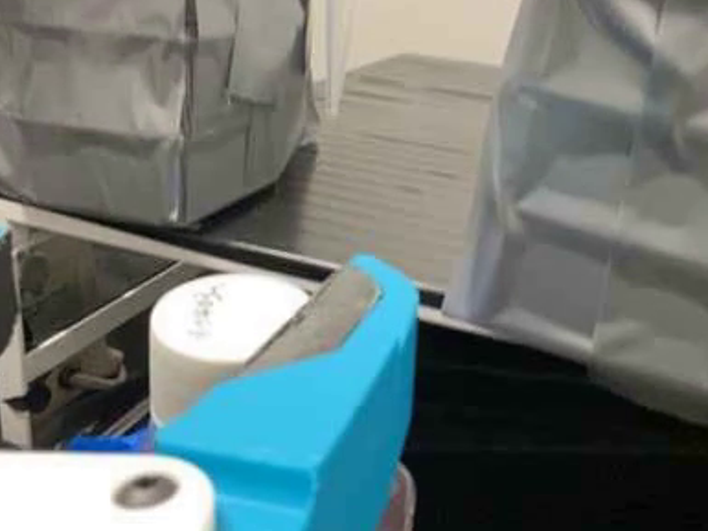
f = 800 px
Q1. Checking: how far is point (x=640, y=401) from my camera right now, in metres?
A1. 0.242 m

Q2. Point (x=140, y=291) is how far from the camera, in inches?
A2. 18.1 in

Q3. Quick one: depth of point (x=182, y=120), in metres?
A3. 0.290 m

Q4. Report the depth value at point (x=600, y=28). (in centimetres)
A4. 19.7 cm

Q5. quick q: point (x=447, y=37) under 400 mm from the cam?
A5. No

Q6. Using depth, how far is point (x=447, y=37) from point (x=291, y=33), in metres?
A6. 0.554 m

